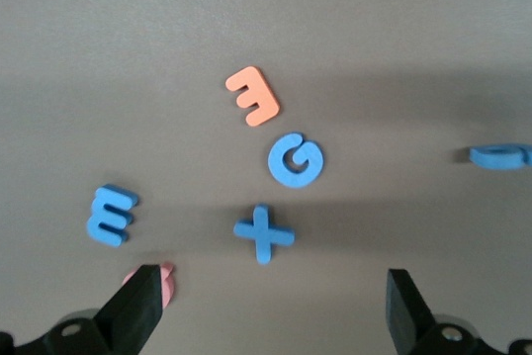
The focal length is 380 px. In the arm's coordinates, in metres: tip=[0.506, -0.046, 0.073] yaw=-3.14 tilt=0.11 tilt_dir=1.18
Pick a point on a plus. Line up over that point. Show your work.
Plus: at (263, 232)
Going straight down, the gripper lands at: (288, 214)
Error right in the picture ≈ -0.016 m
Error up in the picture ≈ -0.009 m
Picture right, in the arm's axes = (cos(yaw), sin(yaw)) = (cos(-3.14), sin(-3.14)) = (-1.000, -0.002)
Picture up, in the arm's axes = (-sin(yaw), cos(yaw)) = (0.002, -1.000)
Move = error right * picture right + error up * picture up = -0.016 * (-1.000, -0.002) + (-0.009) * (0.002, -1.000) = (0.016, 0.009) m
Target = tip + move = (0.506, -0.046) + (0.016, 0.009) = (0.522, -0.037) m
Length of the move = sqrt(0.016^2 + 0.009^2) = 0.018 m
Lined up before the move (within 0.02 m)? 0.018 < 0.02, so yes
